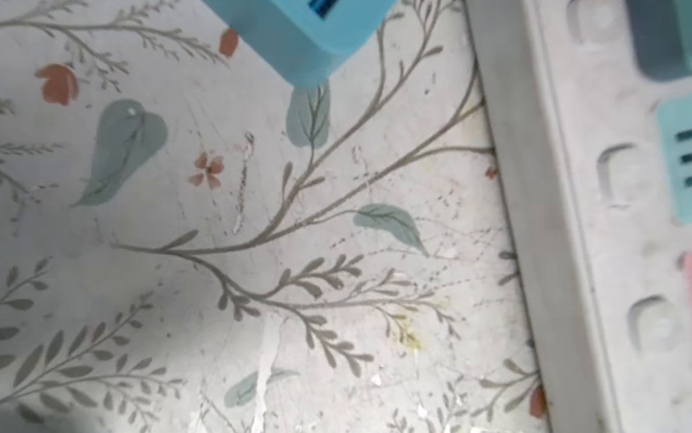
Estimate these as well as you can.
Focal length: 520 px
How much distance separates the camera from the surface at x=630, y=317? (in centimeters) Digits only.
17.2
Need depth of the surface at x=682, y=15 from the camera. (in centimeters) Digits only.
16.0
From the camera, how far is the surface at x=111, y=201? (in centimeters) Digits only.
14.5
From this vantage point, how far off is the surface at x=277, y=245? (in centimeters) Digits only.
16.4
